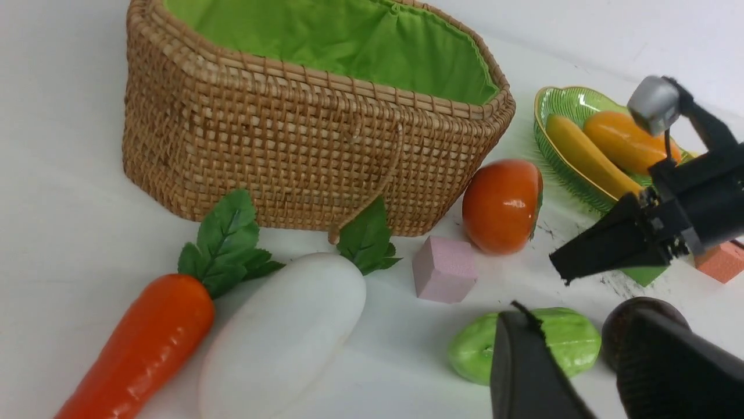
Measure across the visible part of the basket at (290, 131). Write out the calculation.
True size: about 26.1 cm
Opposite edges: (125, 120), (510, 121)
Size in pixels = sqrt((510 - 125)^2 + (121 - 120)^2) = 385 px
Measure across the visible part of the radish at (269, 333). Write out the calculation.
True size: about 5.6 cm
Opposite edges: (241, 307), (316, 377)
Size in pixels = sqrt((316 - 241)^2 + (377 - 307)^2) = 103 px
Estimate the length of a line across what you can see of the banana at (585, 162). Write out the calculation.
True size: about 3.2 cm
Opposite edges: (578, 170), (599, 148)
Size in pixels = sqrt((599 - 578)^2 + (170 - 148)^2) = 30 px
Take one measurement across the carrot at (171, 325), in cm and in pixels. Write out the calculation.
True size: about 4.0 cm
Opposite edges: (140, 294), (195, 349)
Size in pixels = sqrt((195 - 140)^2 + (349 - 294)^2) = 78 px
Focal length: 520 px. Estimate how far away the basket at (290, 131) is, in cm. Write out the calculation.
Depth = focal length * true size / size in pixels = 520 * 26.1 / 385 = 35.3 cm
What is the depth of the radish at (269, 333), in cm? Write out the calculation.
Depth = focal length * true size / size in pixels = 520 * 5.6 / 103 = 28.3 cm
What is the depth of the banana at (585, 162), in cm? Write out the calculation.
Depth = focal length * true size / size in pixels = 520 * 3.2 / 30 = 55.5 cm
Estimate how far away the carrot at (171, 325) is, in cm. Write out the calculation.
Depth = focal length * true size / size in pixels = 520 * 4.0 / 78 = 26.7 cm
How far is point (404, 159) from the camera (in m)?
0.359
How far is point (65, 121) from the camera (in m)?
0.378
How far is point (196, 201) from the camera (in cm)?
34.6
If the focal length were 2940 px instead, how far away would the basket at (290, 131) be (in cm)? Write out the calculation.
Depth = focal length * true size / size in pixels = 2940 * 26.1 / 385 = 199.3 cm
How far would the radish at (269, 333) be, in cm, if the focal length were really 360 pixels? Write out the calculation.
Depth = focal length * true size / size in pixels = 360 * 5.6 / 103 = 19.6 cm
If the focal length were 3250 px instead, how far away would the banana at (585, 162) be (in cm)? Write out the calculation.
Depth = focal length * true size / size in pixels = 3250 * 3.2 / 30 = 346.7 cm
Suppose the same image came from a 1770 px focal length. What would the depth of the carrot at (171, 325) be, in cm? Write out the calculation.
Depth = focal length * true size / size in pixels = 1770 * 4.0 / 78 = 90.8 cm
